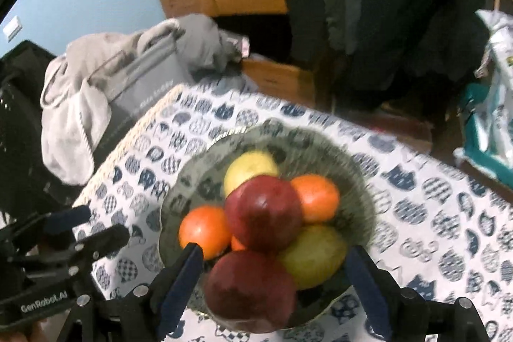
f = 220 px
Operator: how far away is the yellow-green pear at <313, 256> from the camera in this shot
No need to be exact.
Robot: 18cm.
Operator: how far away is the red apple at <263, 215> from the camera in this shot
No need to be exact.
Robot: 17cm.
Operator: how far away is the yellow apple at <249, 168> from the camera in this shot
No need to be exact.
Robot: 24cm.
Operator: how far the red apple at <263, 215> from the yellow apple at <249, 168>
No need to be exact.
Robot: That's roughly 8cm.
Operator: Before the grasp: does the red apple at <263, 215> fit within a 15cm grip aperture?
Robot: yes
